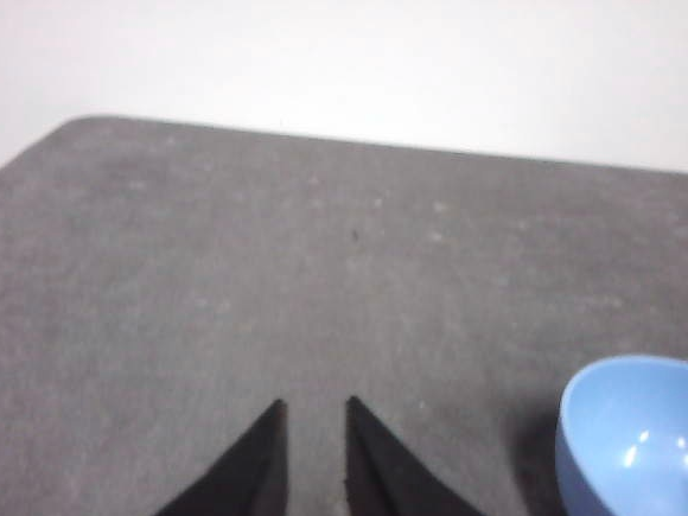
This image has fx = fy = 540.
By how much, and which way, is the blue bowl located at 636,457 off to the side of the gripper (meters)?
right 0.159
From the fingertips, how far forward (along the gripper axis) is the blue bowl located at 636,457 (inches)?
4.7
